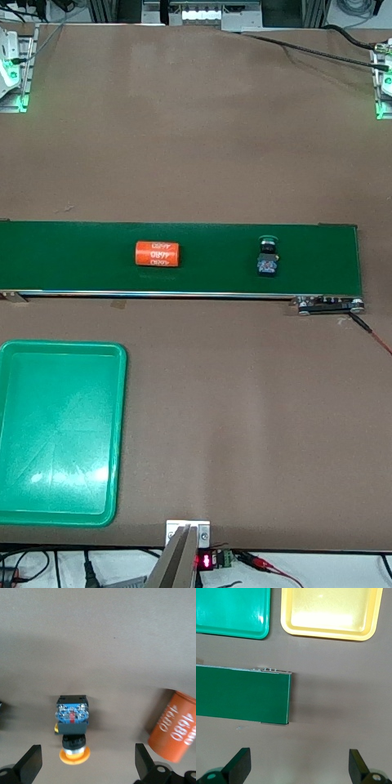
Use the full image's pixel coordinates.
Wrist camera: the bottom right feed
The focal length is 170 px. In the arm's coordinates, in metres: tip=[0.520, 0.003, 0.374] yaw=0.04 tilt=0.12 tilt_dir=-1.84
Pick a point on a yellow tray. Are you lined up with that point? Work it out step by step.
Yellow tray: pixel (331, 607)
Spot straight below the gripper: (311, 684)
Offset right in the picture ≈ 0.059 m
Offset up in the picture ≈ 0.223 m
Picture right, in the arm's axes = (cos(yaw), sin(yaw)) = (cos(0.04), sin(0.04)) = (0.999, 0.040)
Picture up, in the arm's axes = (-sin(yaw), cos(yaw)) = (-0.040, 0.999)
Move = offset right · picture right + offset up · picture up = 0.059 · (0.999, 0.040) + 0.223 · (-0.040, 0.999) = (0.050, 0.225) m
Goal = tip + move = (0.520, 0.003) + (0.050, 0.225) = (0.570, 0.228) m
Distance to move = √(0.050² + 0.225²) = 0.230 m
Lined up (within 0.02 m)? 0.230 ≥ 0.02, so no
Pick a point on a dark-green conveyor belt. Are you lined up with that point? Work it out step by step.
Dark-green conveyor belt: pixel (229, 691)
Spot straight below the gripper: (311, 684)
Offset right in the picture ≈ -0.231 m
Offset up in the picture ≈ -0.007 m
Picture right, in the arm's axes = (cos(yaw), sin(yaw)) = (cos(0.04), sin(0.04)) = (0.999, 0.040)
Picture up, in the arm's axes = (-sin(yaw), cos(yaw)) = (-0.040, 0.999)
Move = offset right · picture right + offset up · picture up = -0.231 · (0.999, 0.040) + (-0.007) · (-0.040, 0.999) = (-0.230, -0.016) m
Goal = tip + move = (0.520, 0.003) + (-0.230, -0.016) = (0.290, -0.013) m
Distance to move = √((-0.230)² + (-0.016)²) = 0.231 m
Lined up (within 0.02 m)? 0.231 ≥ 0.02, so no
